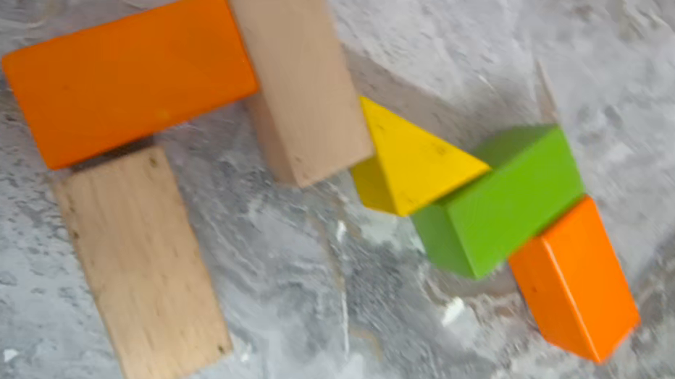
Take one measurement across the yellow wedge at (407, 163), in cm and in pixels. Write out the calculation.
Physical size ≈ 3.0 cm
Edges: (381, 211), (425, 131)
Apparent size = √((425 − 381)² + (211 − 131)²) = 91 px
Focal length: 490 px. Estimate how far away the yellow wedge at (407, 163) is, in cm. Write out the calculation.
Distance from the camera = focal length × physical size ÷ apparent size = 490 × 3.0 ÷ 91 = 16.2 cm
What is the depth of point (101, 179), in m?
0.126
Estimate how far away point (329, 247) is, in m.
0.181
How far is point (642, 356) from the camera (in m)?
0.247
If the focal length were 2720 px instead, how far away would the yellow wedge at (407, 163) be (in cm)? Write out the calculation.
Distance from the camera = focal length × physical size ÷ apparent size = 2720 × 3.0 ÷ 91 = 89.7 cm
